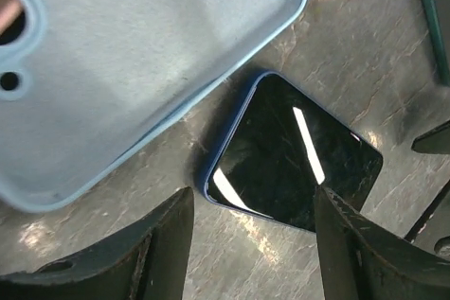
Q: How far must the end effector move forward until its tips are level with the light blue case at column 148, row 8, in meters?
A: Close to 0.051 meters.
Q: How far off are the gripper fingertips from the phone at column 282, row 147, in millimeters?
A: 53 millimeters from the fingertips.
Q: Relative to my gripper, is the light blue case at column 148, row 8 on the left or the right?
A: Pretty sure it's left.
